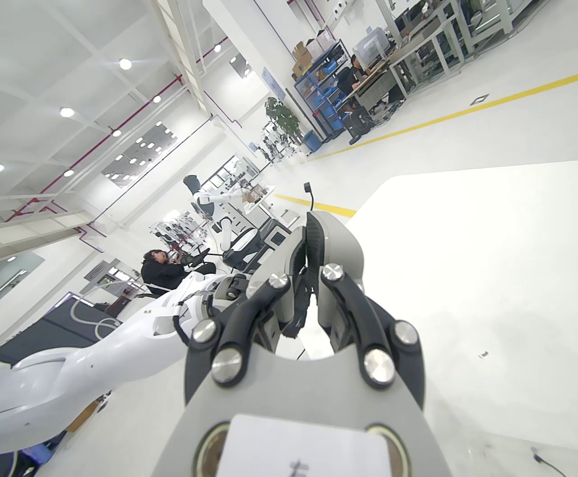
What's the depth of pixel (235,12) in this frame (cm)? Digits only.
366.5
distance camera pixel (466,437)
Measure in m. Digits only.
0.225
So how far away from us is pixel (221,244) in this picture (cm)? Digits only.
282.9
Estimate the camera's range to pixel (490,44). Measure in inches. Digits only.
104.9
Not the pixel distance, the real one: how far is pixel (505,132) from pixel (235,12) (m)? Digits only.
4.735
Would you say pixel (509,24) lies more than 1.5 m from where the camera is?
Yep.
